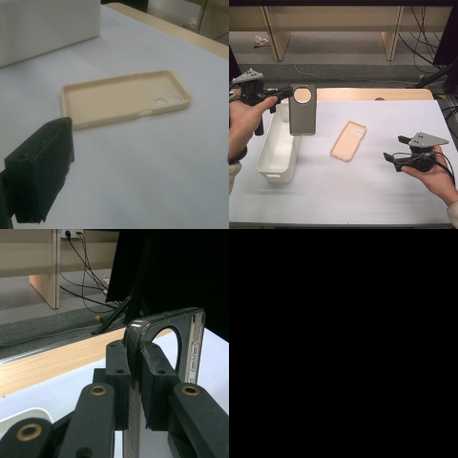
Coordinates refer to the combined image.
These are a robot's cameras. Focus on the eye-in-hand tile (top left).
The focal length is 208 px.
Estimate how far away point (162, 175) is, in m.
0.207
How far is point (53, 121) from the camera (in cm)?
9.1
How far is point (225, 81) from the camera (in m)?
0.324
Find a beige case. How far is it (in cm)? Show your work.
Location: (126, 97)
Opposite edges: (62, 109), (184, 89)
Size in pixels = √((184 − 62)² + (109 − 89)²) = 124 px
Real size ≈ 16.9 cm
Depth = focal length × real size ÷ size in pixels = 208 × 16.9 ÷ 124 = 28.3 cm
